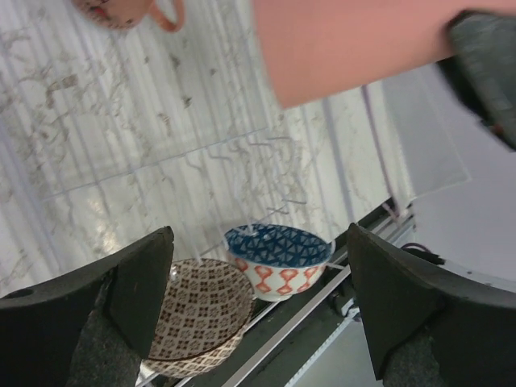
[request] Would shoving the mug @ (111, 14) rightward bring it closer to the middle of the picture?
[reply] yes
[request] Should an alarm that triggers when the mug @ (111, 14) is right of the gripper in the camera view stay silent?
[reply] yes
